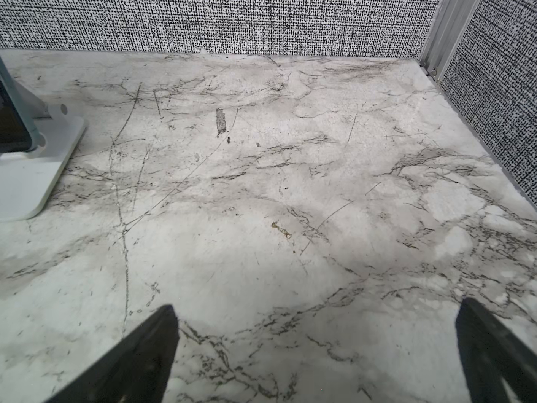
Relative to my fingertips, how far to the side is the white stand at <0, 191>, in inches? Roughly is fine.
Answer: Best guess: 9 in left.
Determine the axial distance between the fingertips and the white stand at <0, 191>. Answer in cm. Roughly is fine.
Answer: Looks like 11 cm.
